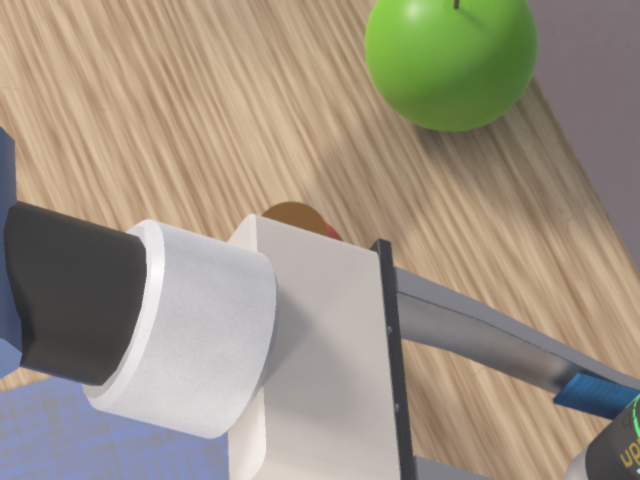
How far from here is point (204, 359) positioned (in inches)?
25.43

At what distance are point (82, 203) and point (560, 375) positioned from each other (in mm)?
284

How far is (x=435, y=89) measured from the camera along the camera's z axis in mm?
900

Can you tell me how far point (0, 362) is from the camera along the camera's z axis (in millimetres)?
634

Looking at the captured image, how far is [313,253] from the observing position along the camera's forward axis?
0.713m

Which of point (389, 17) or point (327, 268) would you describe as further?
point (389, 17)

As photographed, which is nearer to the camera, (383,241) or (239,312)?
(239,312)

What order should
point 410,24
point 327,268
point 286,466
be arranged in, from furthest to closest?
point 410,24, point 327,268, point 286,466

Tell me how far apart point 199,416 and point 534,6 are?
1.125m

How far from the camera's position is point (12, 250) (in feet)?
2.062

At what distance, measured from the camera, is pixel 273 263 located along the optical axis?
69.9 cm

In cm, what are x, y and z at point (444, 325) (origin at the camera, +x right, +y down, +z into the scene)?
(4.6, 3.1, 73.8)

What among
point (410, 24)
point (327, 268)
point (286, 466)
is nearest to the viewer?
point (286, 466)

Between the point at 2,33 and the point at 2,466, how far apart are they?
21.7cm

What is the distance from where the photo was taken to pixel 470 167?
94.9 centimetres

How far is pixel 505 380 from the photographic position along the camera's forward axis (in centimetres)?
91.0

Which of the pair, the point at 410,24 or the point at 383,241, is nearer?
the point at 383,241

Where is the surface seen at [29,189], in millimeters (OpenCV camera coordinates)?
(-136, -24, 946)

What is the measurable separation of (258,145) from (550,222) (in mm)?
142

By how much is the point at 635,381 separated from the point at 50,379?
0.282m

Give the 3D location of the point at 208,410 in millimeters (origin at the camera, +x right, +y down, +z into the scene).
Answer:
(-36, 56, 656)

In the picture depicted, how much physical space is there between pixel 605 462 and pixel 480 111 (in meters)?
0.223

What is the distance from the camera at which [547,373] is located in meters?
0.754
